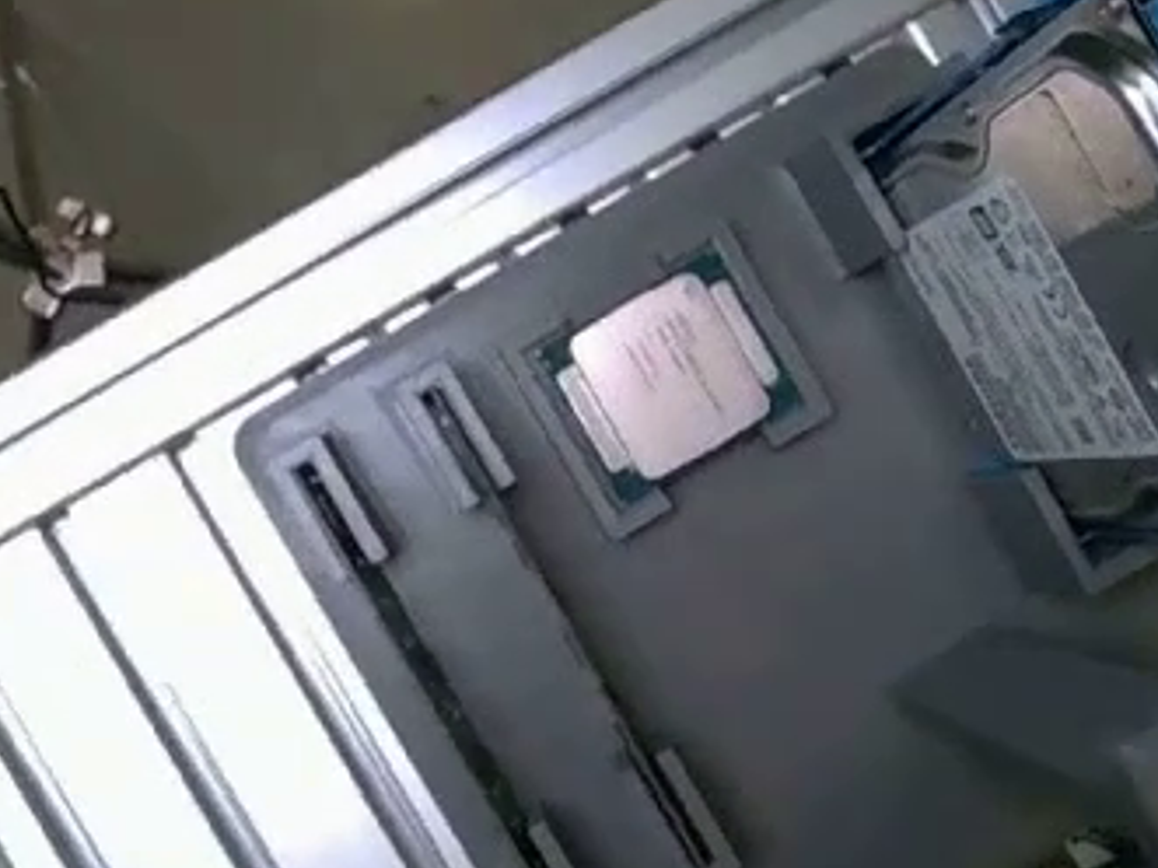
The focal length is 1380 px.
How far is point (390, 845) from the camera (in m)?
0.364
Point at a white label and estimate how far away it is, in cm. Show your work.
Location: (1026, 337)
Opposite edges: (951, 207), (1093, 456)
Size in the image = √((1093 − 951)² + (456 − 207)²) = 287 px
True size ≈ 6.1 cm
Distance from the camera = focal length × true size / size in the image = 1380 × 6.1 / 287 = 29.3 cm
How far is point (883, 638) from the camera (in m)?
0.355
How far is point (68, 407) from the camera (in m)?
0.364
